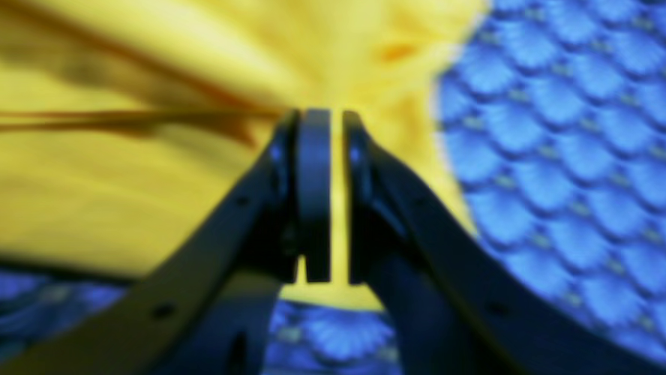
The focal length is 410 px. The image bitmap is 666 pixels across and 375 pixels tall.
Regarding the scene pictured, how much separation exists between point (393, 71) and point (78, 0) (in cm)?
11.0

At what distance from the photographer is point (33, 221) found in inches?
5.19

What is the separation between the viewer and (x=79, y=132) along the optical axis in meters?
0.136

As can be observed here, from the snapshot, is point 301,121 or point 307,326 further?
point 307,326

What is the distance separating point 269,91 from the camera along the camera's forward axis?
145 mm

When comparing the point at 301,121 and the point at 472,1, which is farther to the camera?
the point at 472,1

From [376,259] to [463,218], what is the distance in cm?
8.7

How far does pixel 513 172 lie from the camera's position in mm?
177

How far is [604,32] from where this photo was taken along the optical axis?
19.1 centimetres

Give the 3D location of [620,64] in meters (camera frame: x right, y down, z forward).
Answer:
(0.137, -0.058, 0.191)

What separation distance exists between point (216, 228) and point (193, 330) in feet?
0.081

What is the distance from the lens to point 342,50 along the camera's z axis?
151mm

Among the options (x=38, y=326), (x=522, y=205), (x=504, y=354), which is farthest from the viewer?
(x=522, y=205)

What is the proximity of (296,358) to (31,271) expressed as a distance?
92 mm

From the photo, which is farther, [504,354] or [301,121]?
[301,121]

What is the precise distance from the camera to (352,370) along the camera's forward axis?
0.156 meters

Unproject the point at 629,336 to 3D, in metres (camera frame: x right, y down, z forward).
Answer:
(0.132, 0.066, 0.183)

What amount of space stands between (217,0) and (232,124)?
1.71 inches

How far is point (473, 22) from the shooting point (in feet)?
0.570

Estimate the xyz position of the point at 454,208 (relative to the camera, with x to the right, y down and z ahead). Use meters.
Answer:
(0.049, 0.008, 0.167)

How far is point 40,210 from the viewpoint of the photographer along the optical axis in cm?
13.3

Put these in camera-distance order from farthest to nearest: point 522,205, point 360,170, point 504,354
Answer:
1. point 522,205
2. point 360,170
3. point 504,354

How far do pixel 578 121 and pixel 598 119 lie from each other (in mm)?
11
